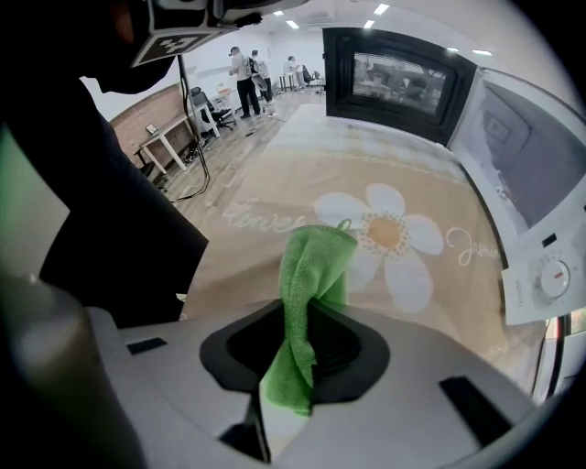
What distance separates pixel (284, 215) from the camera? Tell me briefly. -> 179 millimetres.
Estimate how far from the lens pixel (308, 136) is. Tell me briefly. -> Somewhere near 289 millimetres.
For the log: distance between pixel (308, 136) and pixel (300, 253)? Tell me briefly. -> Straight line: 306 millimetres.
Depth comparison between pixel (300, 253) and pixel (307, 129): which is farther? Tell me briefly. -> pixel (307, 129)
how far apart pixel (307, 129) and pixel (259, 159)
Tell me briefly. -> Roughly 165 millimetres.
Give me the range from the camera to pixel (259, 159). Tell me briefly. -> Its depth is about 258 millimetres.
